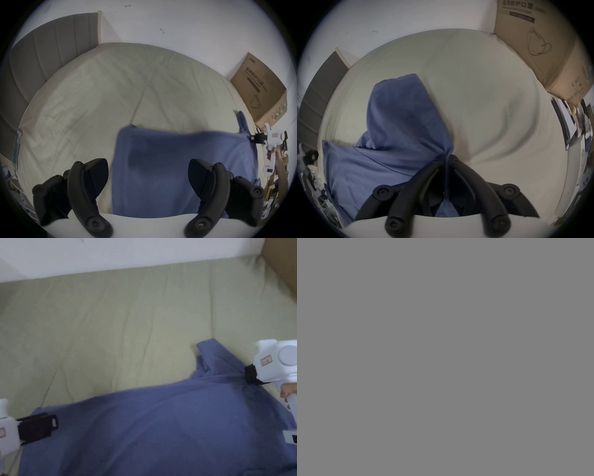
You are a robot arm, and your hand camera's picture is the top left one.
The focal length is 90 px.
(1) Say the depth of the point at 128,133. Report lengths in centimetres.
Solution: 16.6 cm
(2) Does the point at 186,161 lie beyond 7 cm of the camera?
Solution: yep
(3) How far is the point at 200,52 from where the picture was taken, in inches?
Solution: 22.4 in
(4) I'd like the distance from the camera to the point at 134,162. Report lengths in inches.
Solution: 5.5 in
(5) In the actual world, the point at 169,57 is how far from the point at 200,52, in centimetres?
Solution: 44.0 cm
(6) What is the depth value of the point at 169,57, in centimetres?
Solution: 45.6 cm
